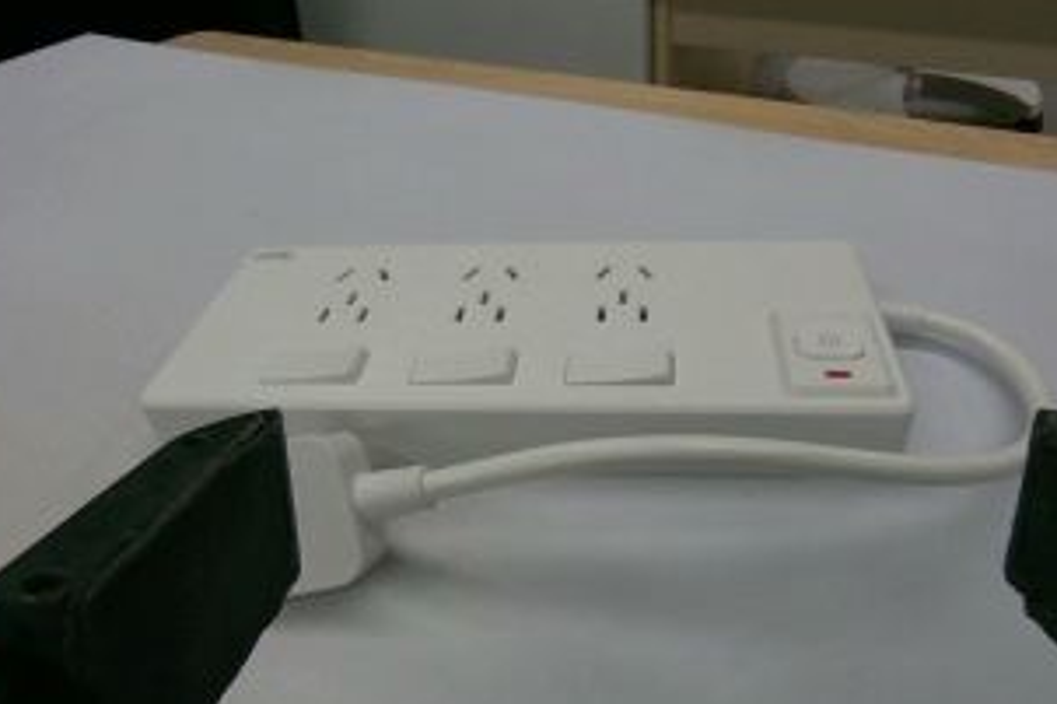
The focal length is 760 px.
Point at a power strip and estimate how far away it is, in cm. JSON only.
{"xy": [460, 352], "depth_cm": 22.1}
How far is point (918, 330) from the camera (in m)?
0.246
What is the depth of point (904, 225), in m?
0.308
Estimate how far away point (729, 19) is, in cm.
140.6
